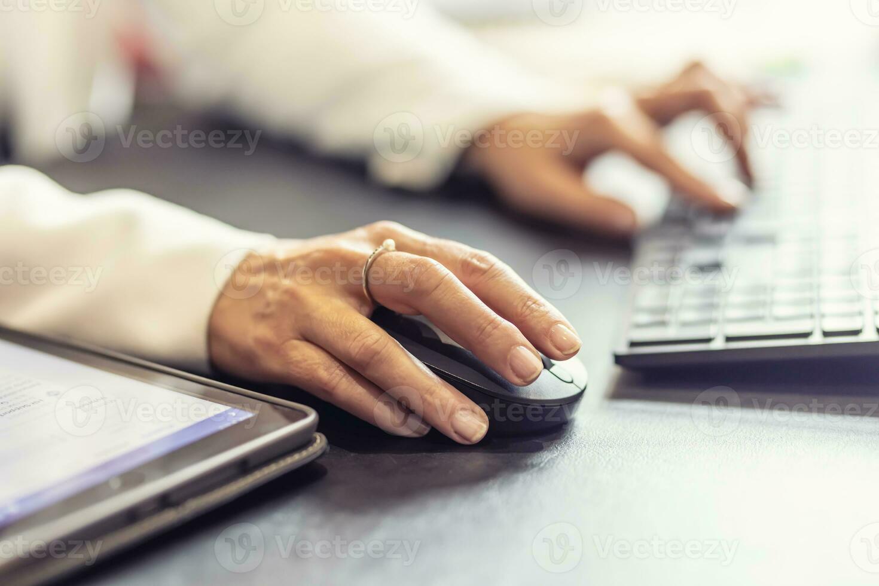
| more distant: the spot at pixel x=62, y=309 or the spot at pixel x=633, y=435 | the spot at pixel x=62, y=309 |
| distance the black computer mouse at pixel x=488, y=383 to the spot at pixel x=700, y=374 | 3.4 in |
| the black computer mouse z distance from camera | 15.5 in |
| the spot at pixel x=700, y=374 distance from viewpoint | 16.9 in |
| the spot at pixel x=230, y=500 range from camera | 13.7 in |
